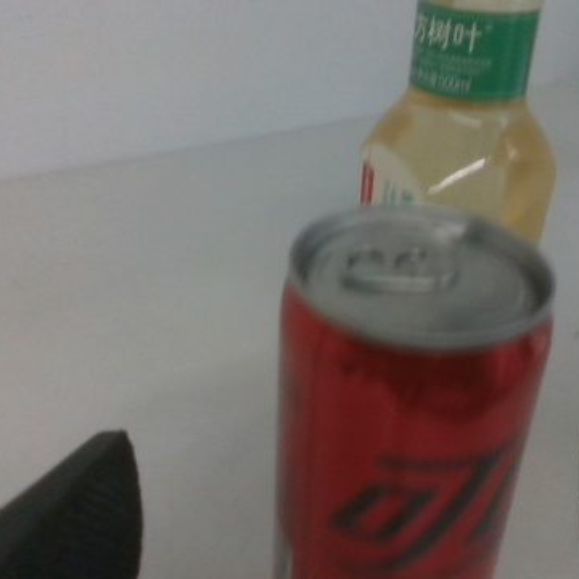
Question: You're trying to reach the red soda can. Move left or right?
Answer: right

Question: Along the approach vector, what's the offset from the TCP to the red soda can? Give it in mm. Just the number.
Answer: 35

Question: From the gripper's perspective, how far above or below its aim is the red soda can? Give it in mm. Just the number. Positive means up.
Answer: +17

